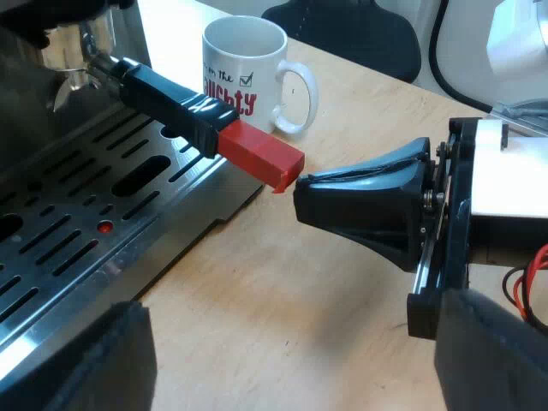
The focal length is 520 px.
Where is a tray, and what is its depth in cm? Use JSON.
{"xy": [77, 249], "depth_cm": 34.5}
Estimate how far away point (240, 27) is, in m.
0.52
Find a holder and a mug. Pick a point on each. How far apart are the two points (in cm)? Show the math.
Holder: pixel (86, 61), depth ≈ 31.7 cm
Mug: pixel (248, 68), depth ≈ 47.2 cm
Offset in the image plane ≈ 9.7 cm
Depth offset = 47.2 − 31.7 = 15.5 cm
Total distance = √(offset in the image plane² + depth offset²) = √(9.7² + 15.5²) = 18.3 cm
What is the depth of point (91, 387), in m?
0.09
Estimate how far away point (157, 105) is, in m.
0.29
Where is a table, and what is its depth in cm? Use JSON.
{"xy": [282, 282], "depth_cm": 41.3}
